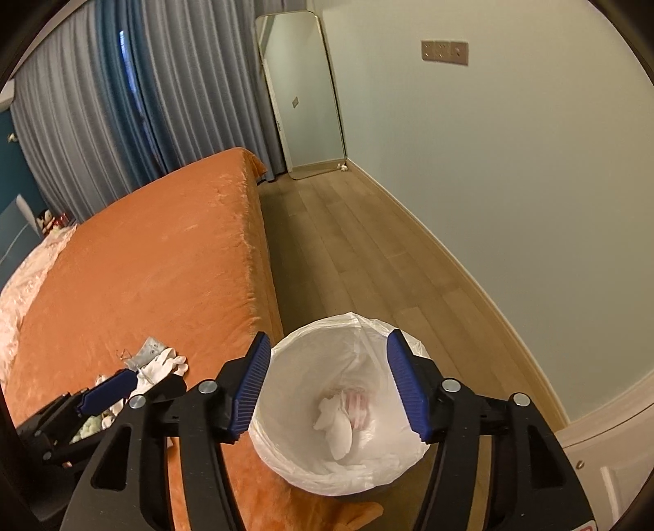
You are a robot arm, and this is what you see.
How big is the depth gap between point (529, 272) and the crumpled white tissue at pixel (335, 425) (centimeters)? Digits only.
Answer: 18.8
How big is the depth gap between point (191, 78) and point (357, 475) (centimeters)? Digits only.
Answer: 98.8
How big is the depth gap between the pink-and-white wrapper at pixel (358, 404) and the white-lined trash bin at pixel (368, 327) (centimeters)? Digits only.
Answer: 10.8
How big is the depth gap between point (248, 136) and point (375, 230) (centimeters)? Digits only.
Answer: 30.2
